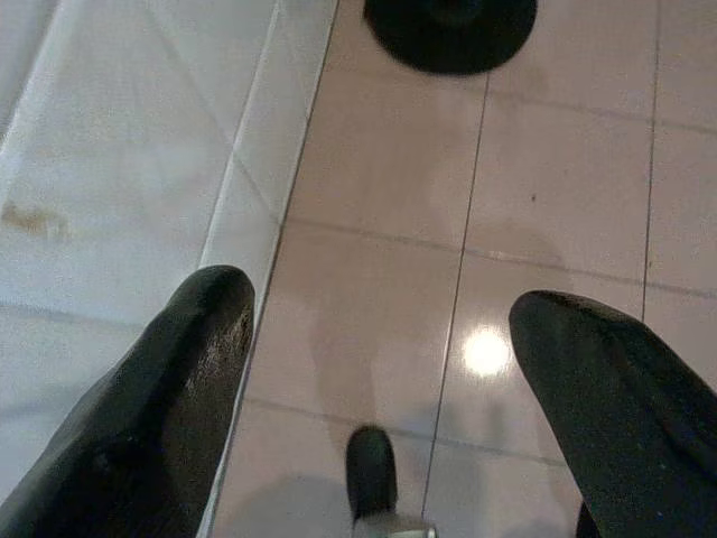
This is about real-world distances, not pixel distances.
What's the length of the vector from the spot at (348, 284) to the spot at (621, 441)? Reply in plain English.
Straight-line distance, the spot at (348, 284) to the spot at (621, 441): 62.4 centimeters.
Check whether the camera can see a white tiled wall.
yes
